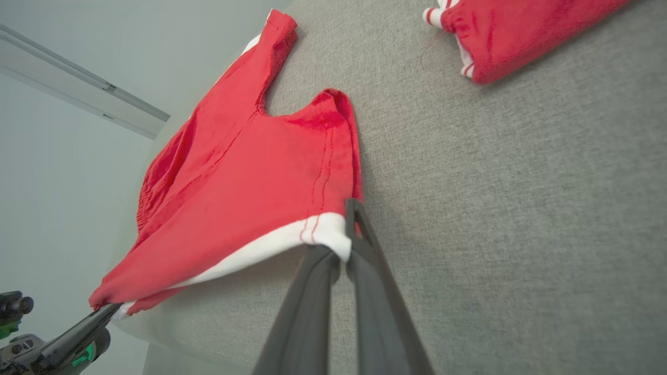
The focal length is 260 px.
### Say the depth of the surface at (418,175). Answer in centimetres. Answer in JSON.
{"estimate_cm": 14.0}

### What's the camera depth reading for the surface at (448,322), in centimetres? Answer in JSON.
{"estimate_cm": 11.9}

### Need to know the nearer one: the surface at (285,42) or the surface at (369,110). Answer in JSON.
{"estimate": "surface at (369,110)"}

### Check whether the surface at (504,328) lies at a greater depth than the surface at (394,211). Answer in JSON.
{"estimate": false}

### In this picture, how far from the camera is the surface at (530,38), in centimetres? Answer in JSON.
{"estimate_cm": 10.6}

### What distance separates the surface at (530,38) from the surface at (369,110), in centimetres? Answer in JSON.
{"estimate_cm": 9.1}

